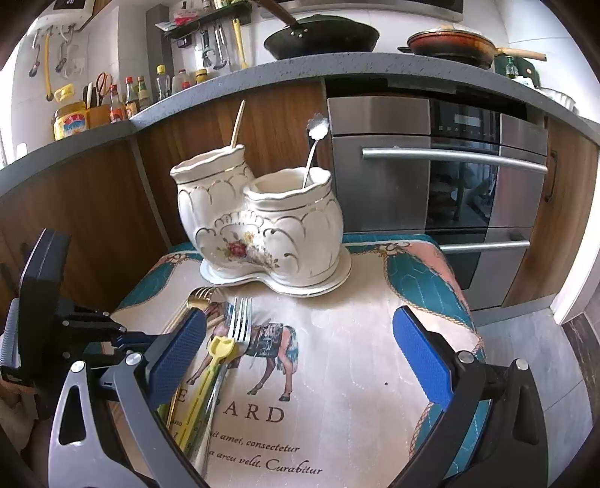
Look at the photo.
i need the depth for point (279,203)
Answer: approx. 18 cm
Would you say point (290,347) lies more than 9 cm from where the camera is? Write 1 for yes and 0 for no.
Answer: 1
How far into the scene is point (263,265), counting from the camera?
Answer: approx. 23 cm
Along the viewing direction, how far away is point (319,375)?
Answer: approx. 16 cm
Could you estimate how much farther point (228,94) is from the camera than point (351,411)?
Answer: approx. 23 cm
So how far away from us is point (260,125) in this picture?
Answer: approx. 40 cm
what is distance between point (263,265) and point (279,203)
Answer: approx. 7 cm
